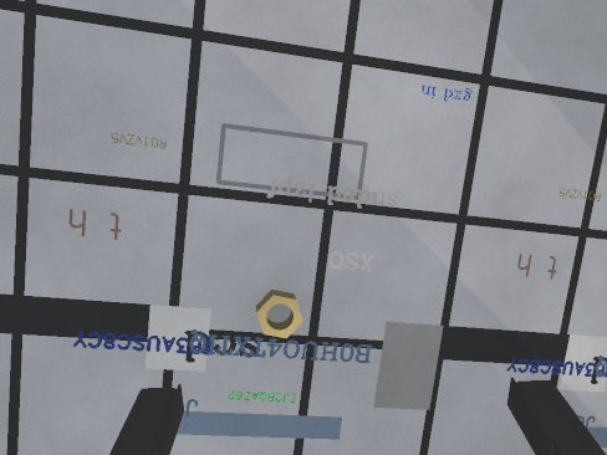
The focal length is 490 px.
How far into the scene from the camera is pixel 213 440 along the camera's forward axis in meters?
0.203

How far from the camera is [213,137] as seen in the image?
0.185 meters

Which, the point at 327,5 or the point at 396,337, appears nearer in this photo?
the point at 327,5

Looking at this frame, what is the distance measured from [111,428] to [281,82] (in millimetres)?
152

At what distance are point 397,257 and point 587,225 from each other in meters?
0.086

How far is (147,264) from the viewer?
0.619 ft

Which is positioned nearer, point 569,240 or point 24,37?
point 24,37

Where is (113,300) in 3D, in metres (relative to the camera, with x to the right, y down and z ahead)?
(-0.073, 0.028, 0.189)

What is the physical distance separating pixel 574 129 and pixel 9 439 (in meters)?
0.259

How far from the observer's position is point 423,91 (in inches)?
7.61

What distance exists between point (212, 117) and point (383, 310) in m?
0.103

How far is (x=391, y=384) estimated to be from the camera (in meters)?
0.210

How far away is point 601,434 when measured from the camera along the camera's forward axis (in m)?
0.228

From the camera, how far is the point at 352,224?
19.7cm

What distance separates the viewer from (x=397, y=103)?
0.193m

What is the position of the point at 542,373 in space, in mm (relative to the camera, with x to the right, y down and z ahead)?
(108, 66, 219)
